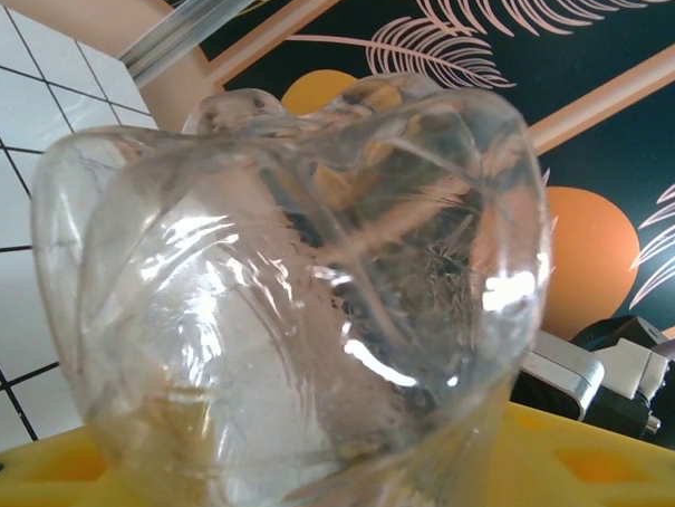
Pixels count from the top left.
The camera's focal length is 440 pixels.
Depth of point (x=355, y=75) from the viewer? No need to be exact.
673 millimetres
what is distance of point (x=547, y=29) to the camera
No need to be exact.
608 millimetres
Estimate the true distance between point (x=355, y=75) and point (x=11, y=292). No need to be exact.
532 millimetres
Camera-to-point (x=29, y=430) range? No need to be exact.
294 millimetres
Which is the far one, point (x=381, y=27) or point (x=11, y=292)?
point (x=381, y=27)
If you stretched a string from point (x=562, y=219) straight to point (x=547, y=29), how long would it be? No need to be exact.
263 millimetres
